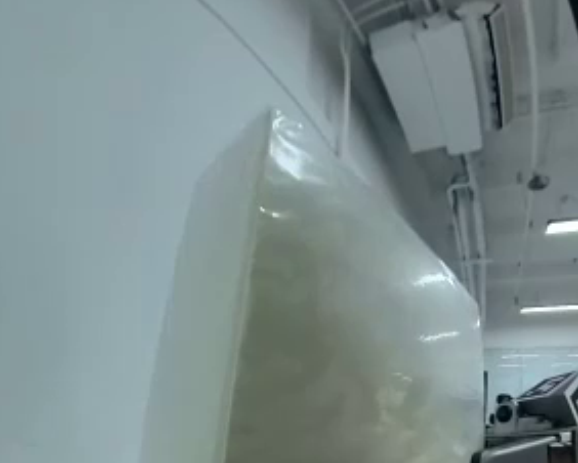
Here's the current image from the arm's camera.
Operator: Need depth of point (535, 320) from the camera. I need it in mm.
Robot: 4744 mm
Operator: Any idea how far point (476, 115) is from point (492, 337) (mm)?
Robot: 4839 mm
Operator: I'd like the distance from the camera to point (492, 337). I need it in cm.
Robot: 506.1 cm
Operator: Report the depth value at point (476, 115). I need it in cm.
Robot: 197.5 cm
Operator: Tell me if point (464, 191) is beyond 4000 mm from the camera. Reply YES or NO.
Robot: NO
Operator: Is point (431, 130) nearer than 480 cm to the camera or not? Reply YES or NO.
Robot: YES
